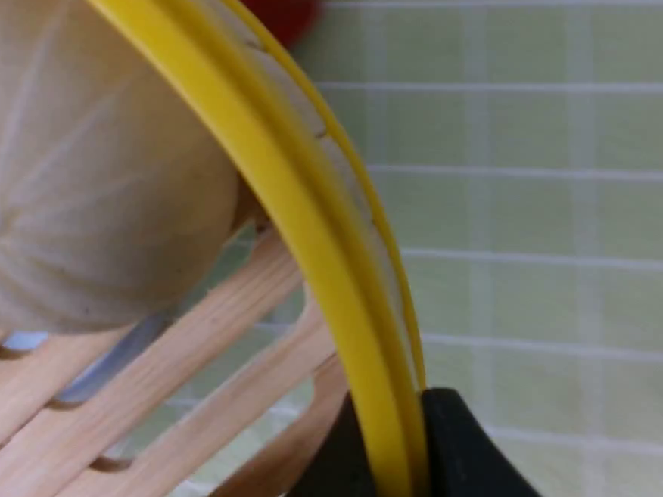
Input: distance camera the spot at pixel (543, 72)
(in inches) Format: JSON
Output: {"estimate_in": 12.2}
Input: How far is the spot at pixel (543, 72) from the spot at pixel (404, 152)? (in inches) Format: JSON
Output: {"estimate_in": 2.9}
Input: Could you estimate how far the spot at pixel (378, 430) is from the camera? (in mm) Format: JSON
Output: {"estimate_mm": 86}
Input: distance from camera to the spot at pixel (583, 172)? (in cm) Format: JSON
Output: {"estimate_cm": 30.5}
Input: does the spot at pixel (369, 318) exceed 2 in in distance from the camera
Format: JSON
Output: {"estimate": true}
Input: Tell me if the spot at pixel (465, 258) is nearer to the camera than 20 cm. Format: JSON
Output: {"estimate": false}
